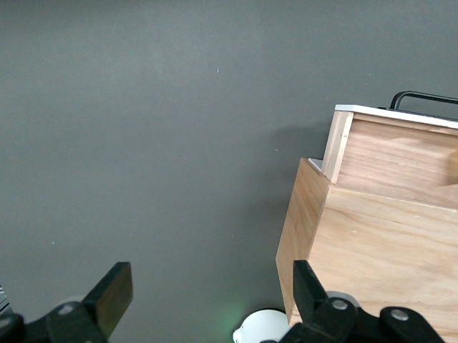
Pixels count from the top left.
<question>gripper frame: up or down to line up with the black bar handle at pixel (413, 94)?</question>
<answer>up</answer>
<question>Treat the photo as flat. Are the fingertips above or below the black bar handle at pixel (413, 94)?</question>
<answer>below</answer>
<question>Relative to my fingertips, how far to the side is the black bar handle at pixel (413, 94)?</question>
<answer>right 11.2 inches</answer>
